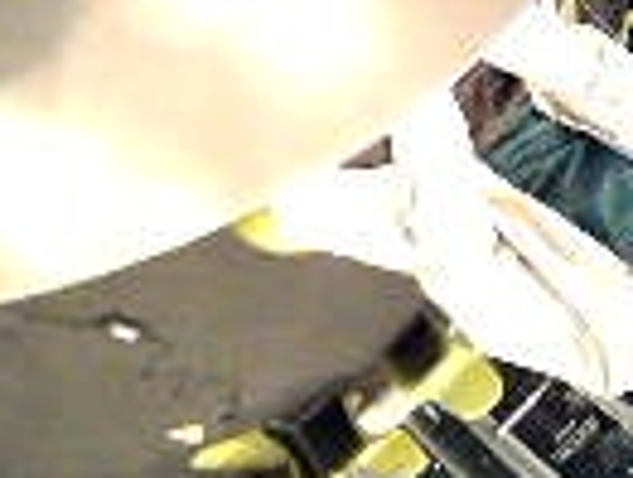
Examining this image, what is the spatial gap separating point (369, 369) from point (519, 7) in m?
2.875

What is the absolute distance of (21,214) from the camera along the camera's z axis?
8.2 centimetres

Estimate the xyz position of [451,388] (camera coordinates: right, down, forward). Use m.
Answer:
(1.003, 1.175, 2.713)

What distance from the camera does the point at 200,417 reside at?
1.852 metres

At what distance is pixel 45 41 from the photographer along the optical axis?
2.35 inches

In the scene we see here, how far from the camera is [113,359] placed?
4.031ft

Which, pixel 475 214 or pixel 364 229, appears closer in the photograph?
pixel 475 214

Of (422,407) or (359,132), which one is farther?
(422,407)

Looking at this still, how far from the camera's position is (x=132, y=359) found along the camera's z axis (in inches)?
50.46

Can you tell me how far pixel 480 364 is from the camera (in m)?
2.677

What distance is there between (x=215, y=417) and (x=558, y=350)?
6.187 feet

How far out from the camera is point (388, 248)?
557 mm

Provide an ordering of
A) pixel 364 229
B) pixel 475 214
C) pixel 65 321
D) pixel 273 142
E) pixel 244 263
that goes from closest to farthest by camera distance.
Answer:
pixel 273 142 < pixel 475 214 < pixel 364 229 < pixel 65 321 < pixel 244 263

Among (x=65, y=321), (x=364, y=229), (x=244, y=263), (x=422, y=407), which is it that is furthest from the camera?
(x=422, y=407)

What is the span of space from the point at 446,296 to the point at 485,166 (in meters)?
0.186

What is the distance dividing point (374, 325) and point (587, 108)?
77.77 inches

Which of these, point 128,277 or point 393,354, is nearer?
point 128,277

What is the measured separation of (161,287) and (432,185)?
3.216 ft

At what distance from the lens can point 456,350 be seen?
8.100ft

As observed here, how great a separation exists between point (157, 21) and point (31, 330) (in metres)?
1.269

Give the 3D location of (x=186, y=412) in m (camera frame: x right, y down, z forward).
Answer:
(-0.615, 0.893, 1.739)

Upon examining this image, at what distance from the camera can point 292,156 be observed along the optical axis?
0.398 ft

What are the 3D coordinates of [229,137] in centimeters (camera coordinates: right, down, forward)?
(-2.6, -2.9, 10.4)
